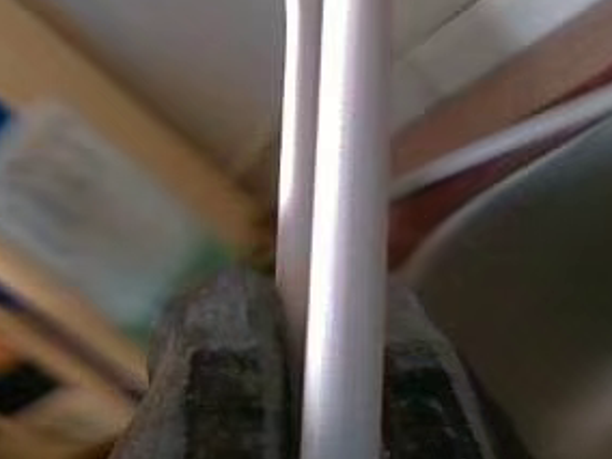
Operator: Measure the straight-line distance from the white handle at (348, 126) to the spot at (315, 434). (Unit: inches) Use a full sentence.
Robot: The actual distance between the white handle at (348, 126) and the spot at (315, 434) is close to 0.9 inches.
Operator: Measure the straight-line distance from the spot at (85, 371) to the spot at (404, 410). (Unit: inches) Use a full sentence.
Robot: The actual distance between the spot at (85, 371) and the spot at (404, 410) is close to 13.8 inches.
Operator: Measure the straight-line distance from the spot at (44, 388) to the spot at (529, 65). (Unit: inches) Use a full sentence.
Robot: The actual distance between the spot at (44, 388) and the spot at (529, 65) is close to 11.0 inches.
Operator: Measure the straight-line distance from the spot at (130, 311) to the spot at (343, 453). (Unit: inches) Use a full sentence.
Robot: The actual distance between the spot at (130, 311) and the spot at (343, 453) is close to 11.7 inches.
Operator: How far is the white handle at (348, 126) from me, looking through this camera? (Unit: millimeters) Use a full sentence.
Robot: The camera is separated from the white handle at (348, 126) by 69 millimeters.
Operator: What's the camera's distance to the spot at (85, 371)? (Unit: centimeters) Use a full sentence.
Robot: From the viewpoint of this photo, the spot at (85, 371) is 39.5 centimeters away.
